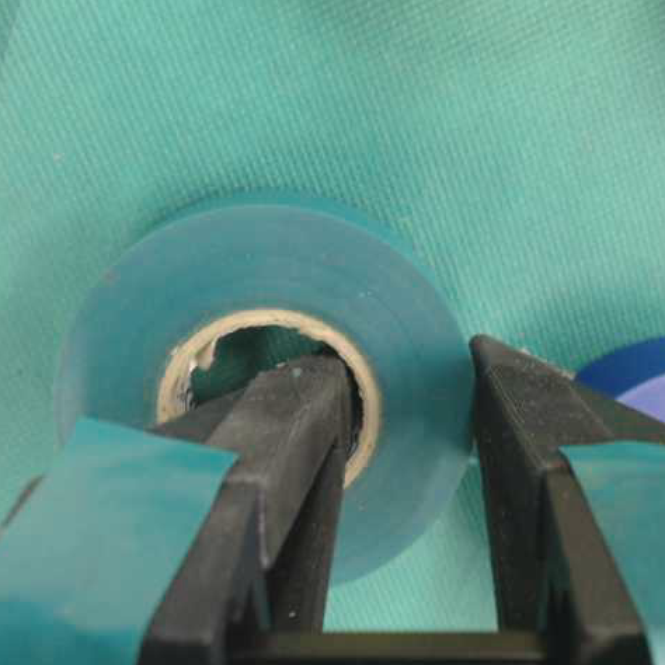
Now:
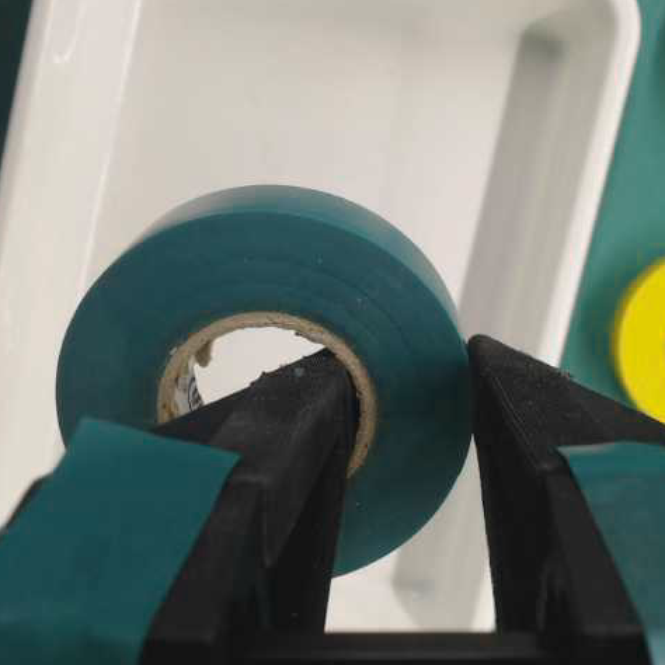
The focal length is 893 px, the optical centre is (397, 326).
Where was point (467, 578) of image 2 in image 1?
out of view
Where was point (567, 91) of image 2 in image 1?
out of view
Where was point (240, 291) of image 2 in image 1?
moved
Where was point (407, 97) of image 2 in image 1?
out of view
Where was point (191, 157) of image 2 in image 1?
out of view
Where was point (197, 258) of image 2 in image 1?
moved
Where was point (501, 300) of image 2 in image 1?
out of view
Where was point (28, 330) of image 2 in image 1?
out of view
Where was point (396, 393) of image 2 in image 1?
moved
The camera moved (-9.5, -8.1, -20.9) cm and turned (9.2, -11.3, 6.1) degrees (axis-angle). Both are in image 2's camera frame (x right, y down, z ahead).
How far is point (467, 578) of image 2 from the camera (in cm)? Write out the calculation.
Match in image 1: out of view, so can't triangulate
Estimated depth ≈ 36.0 cm
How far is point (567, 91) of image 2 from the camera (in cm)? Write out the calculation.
Match in image 1: out of view, so can't triangulate
Estimated depth ≈ 35.9 cm
